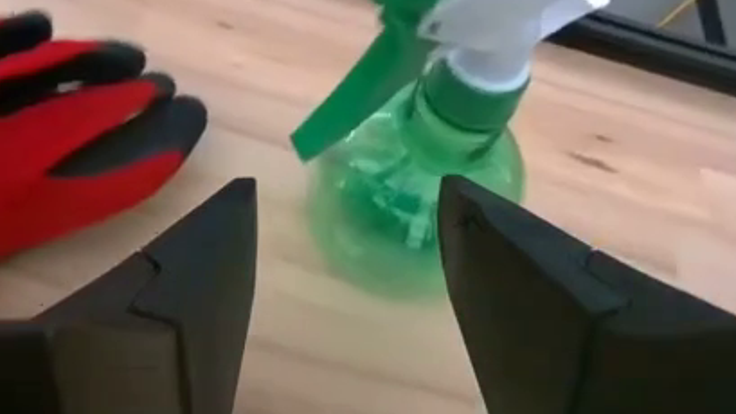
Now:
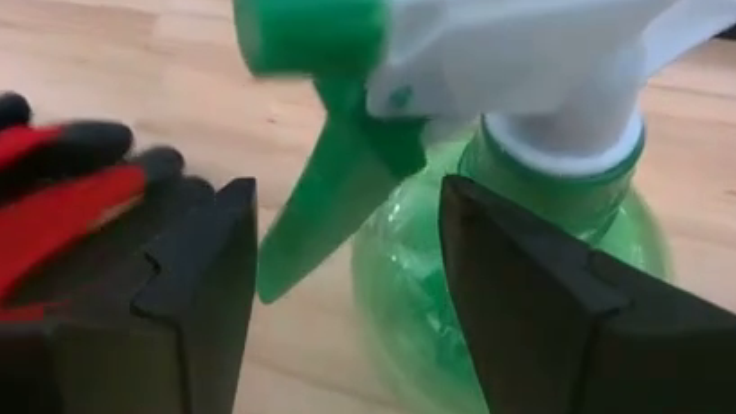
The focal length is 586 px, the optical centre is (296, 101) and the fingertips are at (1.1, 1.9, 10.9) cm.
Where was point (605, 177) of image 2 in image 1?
[506, 96]
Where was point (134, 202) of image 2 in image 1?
[145, 109]
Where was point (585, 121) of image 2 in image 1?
[504, 60]
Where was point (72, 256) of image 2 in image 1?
[98, 144]
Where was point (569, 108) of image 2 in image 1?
[499, 51]
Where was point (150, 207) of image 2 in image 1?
[156, 115]
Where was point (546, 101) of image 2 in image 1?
[491, 44]
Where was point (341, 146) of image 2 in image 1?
[387, 54]
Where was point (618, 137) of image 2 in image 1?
[518, 73]
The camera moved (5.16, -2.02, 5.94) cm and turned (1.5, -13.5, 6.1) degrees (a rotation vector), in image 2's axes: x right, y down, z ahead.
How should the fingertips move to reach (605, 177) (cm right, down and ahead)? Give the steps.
Same point in image 1: (506, 96)
Lens distortion: small
With the camera's turn undone = (506, 96) rotated by (-1.5, 13.5, -6.1) degrees = (678, 79)
Disparity in y = 79 - 177 = -98 px
Pixels from centre = 79 - 101 = -22 px
Depth = (focal length · move down - pixels from centre · move ahead) / disparity = (586 · (-2.02) - (-22) · 5.94) / (-98) = (-1183.72 - (-130.68)) / (-98) = -1053.04 / (-98) = 10.7 cm
Right of the camera = (x - centre x) · depth / focal length = (605 - 296) · 10.7 / 586 = 5.6 cm
Down from the camera = (y - centre y) · depth / focal length = (177 - 101) · 10.7 / 586 = 1.4 cm
Offset = (right, down, depth) - fingertips = (5.6, 1.4, 10.7) - (1.1, 1.9, 10.9) = (4.5, -0.5, -0.2) cm
Would the fingertips close on that exact spot? maybe
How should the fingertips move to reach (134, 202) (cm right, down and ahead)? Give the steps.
Same point in image 1: (145, 109)
Lens distortion: small
With the camera's turn undone = (145, 109) rotated by (-1.5, 13.5, -6.1) degrees = (288, 132)
Disparity in x = 288 - 134 = 154 px
Pixels from centre = 288 - 296 = -8 px
Depth = (focal length · move right - pixels from centre · move ahead) / disparity = (586 · 5.16 - (-8) · 5.94) / 154 = (3023.76 - (-47.52)) / 154 = 3071.28 / 154 = 19.9 cm
Right of the camera = (x - centre x) · depth / focal length = (134 - 296) · 19.9 / 586 = -5.5 cm
Down from the camera = (y - centre y) · depth / focal length = (202 - 101) · 19.9 / 586 = 3.4 cm
Offset = (right, down, depth) - fingertips = (-5.5, 3.4, 19.9) - (1.1, 1.9, 10.9) = (-6.6, 1.5, 9.0) cm
Would the fingertips close on that exact spot? no
